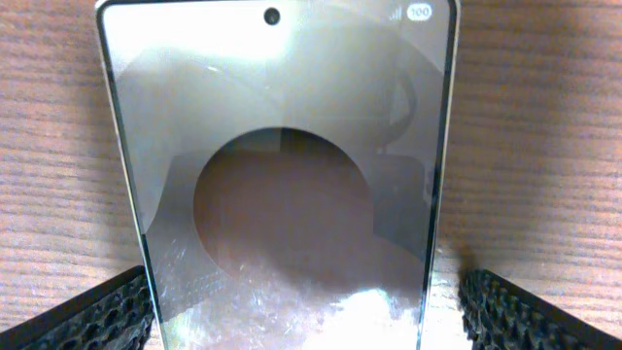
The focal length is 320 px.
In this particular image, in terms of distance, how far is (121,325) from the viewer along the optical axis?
81 millimetres

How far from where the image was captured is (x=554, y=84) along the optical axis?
0.078 meters

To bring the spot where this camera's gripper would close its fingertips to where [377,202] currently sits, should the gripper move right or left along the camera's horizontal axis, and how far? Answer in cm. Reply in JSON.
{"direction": "right", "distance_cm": 1.8}

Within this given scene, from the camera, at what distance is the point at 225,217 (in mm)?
86

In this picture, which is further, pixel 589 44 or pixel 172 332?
pixel 172 332

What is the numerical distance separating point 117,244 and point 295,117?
0.214 ft

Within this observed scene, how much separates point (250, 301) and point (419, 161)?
0.063 m

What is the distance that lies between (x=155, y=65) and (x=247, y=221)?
0.146ft

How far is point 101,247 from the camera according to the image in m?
0.092

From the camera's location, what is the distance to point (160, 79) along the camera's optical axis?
0.245 ft

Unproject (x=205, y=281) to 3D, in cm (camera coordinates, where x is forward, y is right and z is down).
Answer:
(9.2, -3.2, 3.1)

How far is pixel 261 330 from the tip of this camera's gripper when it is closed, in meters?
0.020

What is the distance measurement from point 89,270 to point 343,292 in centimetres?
7.7

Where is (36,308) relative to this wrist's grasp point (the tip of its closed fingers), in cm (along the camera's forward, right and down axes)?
(0.4, -8.7, 0.9)

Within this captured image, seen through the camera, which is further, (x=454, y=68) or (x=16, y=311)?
(x=16, y=311)

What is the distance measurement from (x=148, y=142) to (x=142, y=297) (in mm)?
45

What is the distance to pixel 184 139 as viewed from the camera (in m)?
0.079

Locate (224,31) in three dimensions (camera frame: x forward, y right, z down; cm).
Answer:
(7.1, -2.0, -3.3)

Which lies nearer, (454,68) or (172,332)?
(454,68)

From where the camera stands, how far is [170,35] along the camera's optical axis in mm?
72

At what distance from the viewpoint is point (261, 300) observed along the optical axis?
9.3cm

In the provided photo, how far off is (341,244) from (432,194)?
0.028 meters

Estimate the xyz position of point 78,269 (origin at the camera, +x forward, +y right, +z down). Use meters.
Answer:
(0.095, -0.071, 0.029)

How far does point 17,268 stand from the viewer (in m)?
0.095
